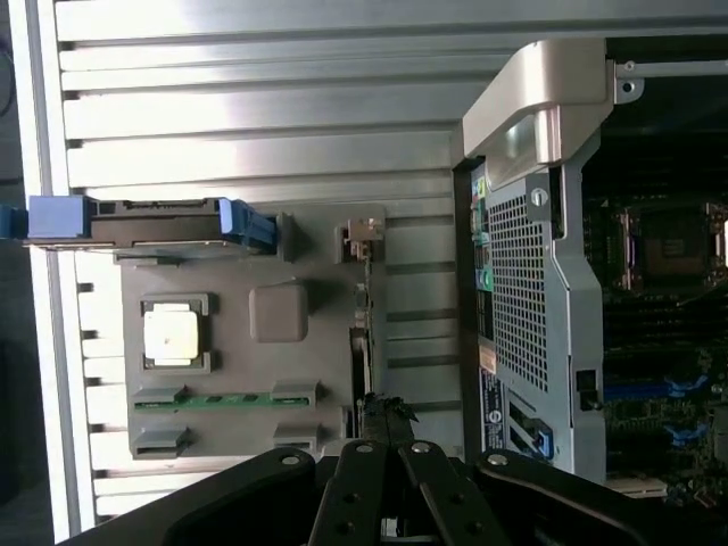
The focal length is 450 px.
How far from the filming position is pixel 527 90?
0.22 m

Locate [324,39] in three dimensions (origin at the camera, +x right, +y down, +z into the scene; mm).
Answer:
(-32, -200, 372)

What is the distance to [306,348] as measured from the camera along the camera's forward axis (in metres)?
0.37

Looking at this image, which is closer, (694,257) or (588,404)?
(588,404)

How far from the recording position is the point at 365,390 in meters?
0.30

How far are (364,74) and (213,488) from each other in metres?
0.36

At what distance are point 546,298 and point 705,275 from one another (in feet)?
0.74

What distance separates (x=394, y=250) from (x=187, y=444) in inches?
9.24

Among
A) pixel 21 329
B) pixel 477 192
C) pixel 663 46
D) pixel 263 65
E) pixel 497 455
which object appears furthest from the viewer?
pixel 21 329

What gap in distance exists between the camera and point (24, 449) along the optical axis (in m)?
1.22

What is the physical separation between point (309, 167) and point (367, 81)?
0.09 metres

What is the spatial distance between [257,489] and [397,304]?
29.5 centimetres

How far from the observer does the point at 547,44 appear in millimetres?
210

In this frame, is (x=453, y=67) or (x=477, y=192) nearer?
(x=477, y=192)

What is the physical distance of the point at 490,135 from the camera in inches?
10.58

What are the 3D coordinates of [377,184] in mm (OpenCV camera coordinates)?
(12, -78, 376)

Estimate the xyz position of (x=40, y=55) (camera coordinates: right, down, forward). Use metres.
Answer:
(-0.268, -0.185, 0.368)

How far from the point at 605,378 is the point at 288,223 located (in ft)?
0.94

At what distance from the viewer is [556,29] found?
37.6cm

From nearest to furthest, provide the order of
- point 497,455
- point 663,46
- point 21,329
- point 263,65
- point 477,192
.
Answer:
point 497,455, point 663,46, point 477,192, point 263,65, point 21,329

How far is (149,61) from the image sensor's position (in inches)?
14.60

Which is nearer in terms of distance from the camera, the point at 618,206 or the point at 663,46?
the point at 663,46

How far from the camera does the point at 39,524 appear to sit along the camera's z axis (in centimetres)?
121.7
